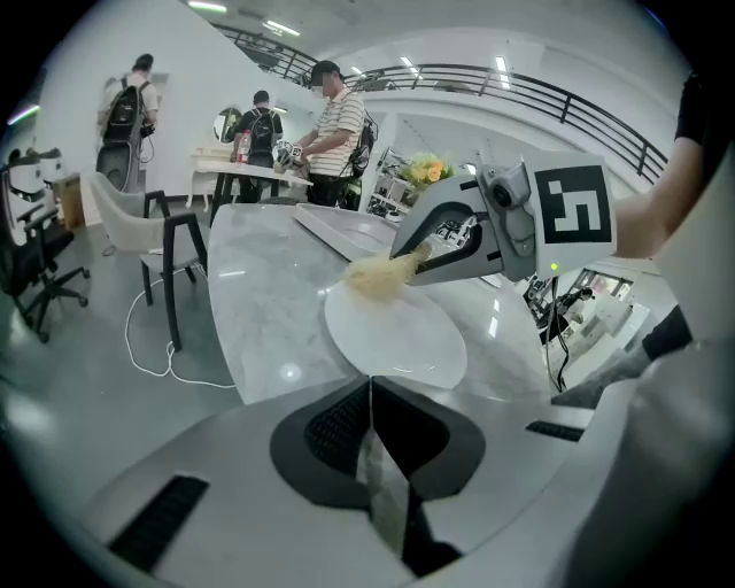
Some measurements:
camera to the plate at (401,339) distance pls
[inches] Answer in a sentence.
Seen from the camera, the plate at (401,339) lies at a depth of 6 in.
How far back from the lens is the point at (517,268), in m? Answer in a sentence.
Measured from the camera, the point at (517,268) is 0.13 m away.
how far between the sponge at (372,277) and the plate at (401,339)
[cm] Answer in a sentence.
The estimated distance from the plate at (401,339) to the sponge at (372,277) is 7 cm.
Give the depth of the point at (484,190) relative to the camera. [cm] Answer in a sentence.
Seen from the camera, the point at (484,190) lies at a depth of 12 cm.
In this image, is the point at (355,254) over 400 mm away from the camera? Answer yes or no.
No.
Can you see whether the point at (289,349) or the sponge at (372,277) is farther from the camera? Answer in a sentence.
Measured from the camera, the farther of the point at (289,349) and the sponge at (372,277) is the sponge at (372,277).
